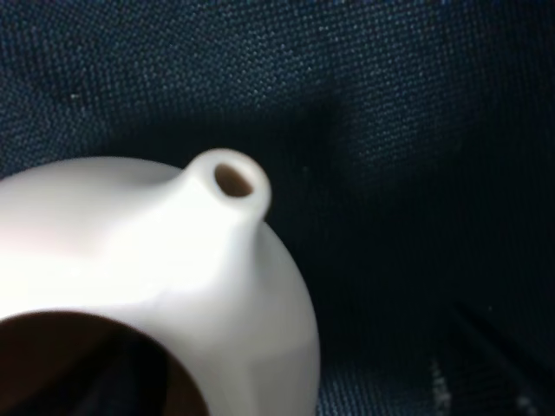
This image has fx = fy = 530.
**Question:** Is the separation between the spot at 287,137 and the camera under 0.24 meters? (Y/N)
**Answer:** Y.

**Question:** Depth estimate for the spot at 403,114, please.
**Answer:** ~0.136 meters.

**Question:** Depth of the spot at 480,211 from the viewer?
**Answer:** ~0.141 meters.

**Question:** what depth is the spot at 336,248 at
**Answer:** ~0.140 meters.

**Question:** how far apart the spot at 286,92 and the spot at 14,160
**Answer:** ~0.070 meters.

